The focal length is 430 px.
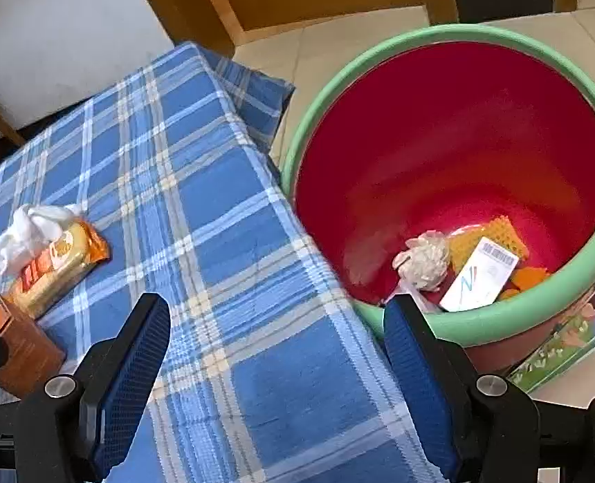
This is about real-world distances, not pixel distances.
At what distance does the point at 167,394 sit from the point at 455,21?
54.37 inches

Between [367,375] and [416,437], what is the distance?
0.035m

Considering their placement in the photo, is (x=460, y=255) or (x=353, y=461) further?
(x=460, y=255)

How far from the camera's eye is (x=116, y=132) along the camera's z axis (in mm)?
389

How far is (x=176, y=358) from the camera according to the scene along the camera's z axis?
0.696 ft

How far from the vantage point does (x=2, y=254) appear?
261 millimetres

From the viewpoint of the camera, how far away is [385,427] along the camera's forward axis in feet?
0.517

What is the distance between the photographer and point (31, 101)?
64.26 inches

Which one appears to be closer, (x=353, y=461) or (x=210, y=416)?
(x=353, y=461)

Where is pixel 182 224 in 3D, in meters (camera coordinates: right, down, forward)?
(-0.074, -0.010, 0.270)

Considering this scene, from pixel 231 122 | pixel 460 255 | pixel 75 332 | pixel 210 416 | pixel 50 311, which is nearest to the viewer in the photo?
pixel 210 416

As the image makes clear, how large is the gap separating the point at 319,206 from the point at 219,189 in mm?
99

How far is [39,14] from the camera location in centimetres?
126.5

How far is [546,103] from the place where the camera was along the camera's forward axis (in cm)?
28.1

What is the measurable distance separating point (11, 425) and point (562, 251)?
0.454 m

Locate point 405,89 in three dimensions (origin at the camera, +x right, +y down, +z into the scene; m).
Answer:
(0.094, -0.128, 0.341)

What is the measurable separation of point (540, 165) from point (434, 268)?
0.155 m

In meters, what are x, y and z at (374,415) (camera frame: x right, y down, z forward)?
(0.031, 0.071, 0.162)

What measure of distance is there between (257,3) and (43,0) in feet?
2.835

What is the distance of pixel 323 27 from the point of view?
1481 millimetres

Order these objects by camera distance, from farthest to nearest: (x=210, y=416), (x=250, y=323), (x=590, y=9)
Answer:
(x=590, y=9) > (x=250, y=323) > (x=210, y=416)

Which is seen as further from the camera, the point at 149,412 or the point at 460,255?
the point at 460,255

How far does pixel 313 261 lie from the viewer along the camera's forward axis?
0.220m
